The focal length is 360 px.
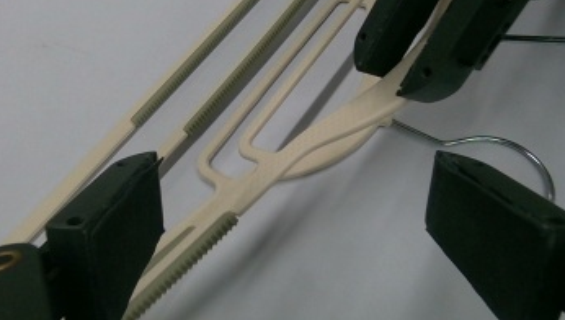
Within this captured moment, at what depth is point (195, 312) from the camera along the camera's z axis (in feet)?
0.51

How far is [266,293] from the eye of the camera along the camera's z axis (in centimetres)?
15.6

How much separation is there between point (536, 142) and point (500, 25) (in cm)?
9.0

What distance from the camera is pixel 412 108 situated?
7.47 inches

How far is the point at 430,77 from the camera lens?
117 mm

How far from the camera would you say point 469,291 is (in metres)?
0.15

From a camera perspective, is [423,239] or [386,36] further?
[423,239]

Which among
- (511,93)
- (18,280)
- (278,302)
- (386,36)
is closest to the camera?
(18,280)

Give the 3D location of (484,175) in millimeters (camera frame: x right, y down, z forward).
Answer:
(47, 4, 85)

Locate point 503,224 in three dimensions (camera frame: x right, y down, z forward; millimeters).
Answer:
(45, 13, 75)

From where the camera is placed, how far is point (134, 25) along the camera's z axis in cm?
24.6

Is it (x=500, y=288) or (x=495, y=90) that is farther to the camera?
(x=495, y=90)

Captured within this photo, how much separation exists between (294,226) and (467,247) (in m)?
0.09

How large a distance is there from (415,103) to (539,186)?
66 mm

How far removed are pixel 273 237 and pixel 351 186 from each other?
0.04 m

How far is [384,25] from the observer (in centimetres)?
12.8

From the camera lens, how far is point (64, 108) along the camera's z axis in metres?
0.22

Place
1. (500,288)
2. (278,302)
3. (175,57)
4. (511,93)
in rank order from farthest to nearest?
1. (175,57)
2. (511,93)
3. (278,302)
4. (500,288)

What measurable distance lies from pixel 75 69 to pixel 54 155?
68 mm

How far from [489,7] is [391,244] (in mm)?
99

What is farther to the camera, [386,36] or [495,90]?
[495,90]

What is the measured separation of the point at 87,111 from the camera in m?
0.21

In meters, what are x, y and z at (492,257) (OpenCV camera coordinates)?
(0.044, 0.021, 0.079)
